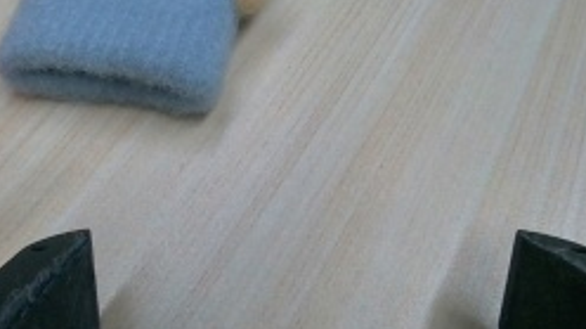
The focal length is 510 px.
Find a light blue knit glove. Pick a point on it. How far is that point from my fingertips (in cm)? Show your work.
Where the fingertips would meet: at (299, 261), depth ≈ 11.4 cm
Light blue knit glove: at (124, 22), depth ≈ 12.1 cm
Ahead = object depth − fingertip depth = 12.1 − 11.4 = 0.7 cm
Right of the fingertips ≈ -4.1 cm
Down from the fingertips ≈ -5.6 cm
Straight-line distance = √(ahead² + right² + down²) = √(0.7² + (-4.1)² + (-5.6)²) = 7.0 cm
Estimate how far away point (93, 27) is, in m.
0.12
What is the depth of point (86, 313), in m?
0.09
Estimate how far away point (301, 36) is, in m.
0.14
